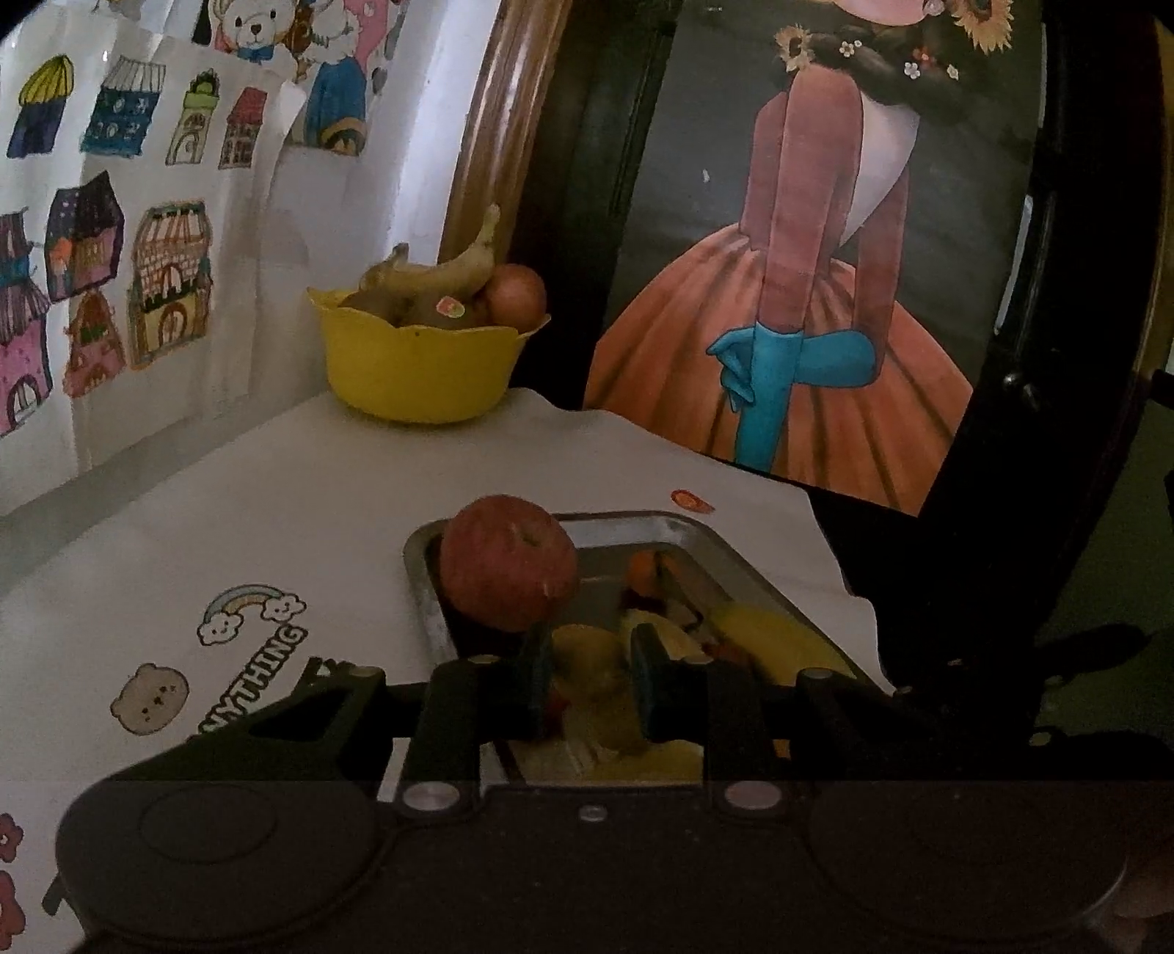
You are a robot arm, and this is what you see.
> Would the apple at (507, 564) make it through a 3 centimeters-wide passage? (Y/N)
N
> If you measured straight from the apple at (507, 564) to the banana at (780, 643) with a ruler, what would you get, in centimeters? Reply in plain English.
The actual distance between the apple at (507, 564) and the banana at (780, 643) is close to 13.8 centimeters.
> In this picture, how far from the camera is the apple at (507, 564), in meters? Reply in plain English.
The apple at (507, 564) sits 0.240 meters from the camera.
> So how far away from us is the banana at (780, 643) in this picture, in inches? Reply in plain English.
The banana at (780, 643) sits 10.0 inches from the camera.
